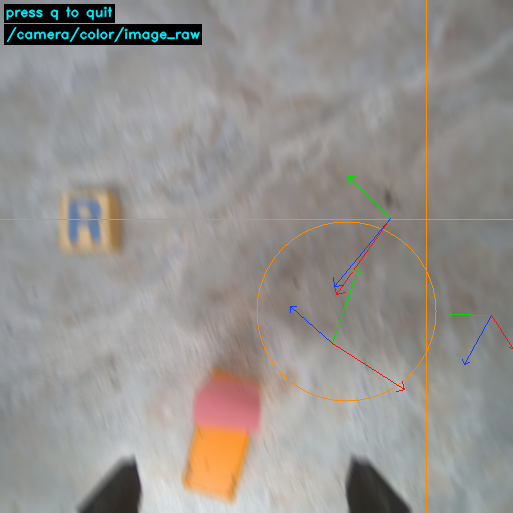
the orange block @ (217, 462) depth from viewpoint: 0.17 meters
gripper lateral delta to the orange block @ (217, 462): 0.01 meters left
